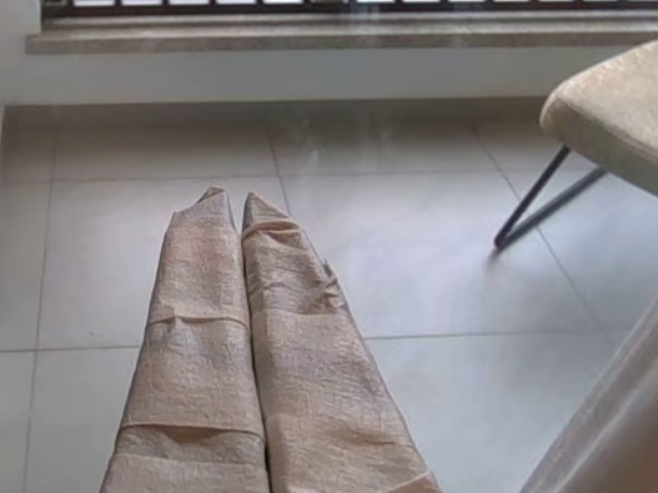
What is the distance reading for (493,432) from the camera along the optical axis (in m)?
1.60

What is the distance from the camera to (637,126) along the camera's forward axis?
1738 mm

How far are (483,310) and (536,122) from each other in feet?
2.54

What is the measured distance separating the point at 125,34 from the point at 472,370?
3.950ft

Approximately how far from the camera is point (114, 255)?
1.81 m

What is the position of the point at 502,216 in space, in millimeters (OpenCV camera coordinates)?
(418, -67, 2124)

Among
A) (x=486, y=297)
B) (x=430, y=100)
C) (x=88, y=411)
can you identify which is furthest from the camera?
(x=430, y=100)

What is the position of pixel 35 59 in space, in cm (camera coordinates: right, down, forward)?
(-76.5, -49.2, 204.7)

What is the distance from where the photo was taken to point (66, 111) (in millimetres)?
2171

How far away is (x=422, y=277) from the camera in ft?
6.28

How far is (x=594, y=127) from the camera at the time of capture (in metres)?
1.75

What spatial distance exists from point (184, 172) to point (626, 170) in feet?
3.31

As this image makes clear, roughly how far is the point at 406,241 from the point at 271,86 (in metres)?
0.61

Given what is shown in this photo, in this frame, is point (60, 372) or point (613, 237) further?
point (613, 237)

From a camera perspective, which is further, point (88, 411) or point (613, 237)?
point (613, 237)

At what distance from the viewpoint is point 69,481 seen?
1.36 metres

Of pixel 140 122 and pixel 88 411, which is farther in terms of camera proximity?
pixel 140 122

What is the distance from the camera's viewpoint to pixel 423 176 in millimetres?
2208

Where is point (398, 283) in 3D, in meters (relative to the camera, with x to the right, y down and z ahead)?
(0.150, 0.090, 1.879)

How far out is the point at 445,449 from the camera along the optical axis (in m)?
1.55

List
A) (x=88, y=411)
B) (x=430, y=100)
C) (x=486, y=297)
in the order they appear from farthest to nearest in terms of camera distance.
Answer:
(x=430, y=100), (x=486, y=297), (x=88, y=411)

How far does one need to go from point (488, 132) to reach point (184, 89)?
2.801 ft

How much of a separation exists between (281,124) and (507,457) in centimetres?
113.3
